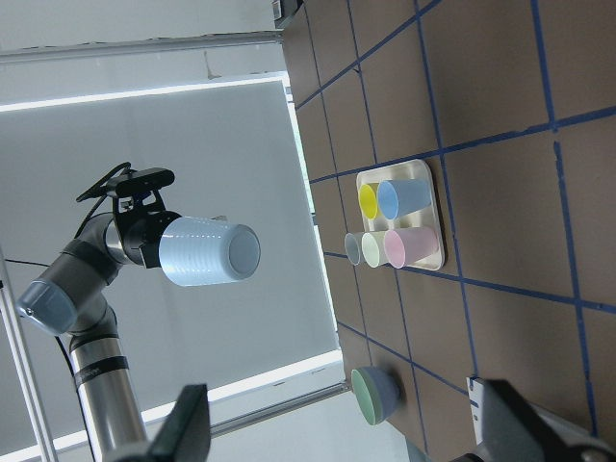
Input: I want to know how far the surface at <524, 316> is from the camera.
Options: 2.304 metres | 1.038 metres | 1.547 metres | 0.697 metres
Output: 0.697 metres
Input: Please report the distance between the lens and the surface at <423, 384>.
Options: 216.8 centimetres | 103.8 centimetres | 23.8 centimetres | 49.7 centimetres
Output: 103.8 centimetres
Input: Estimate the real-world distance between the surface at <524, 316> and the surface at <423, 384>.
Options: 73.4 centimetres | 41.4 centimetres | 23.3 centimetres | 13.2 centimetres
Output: 41.4 centimetres
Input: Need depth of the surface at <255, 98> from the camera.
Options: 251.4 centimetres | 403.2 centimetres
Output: 251.4 centimetres
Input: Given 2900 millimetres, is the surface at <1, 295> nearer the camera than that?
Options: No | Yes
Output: Yes
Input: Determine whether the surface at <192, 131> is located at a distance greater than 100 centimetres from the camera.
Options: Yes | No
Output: Yes
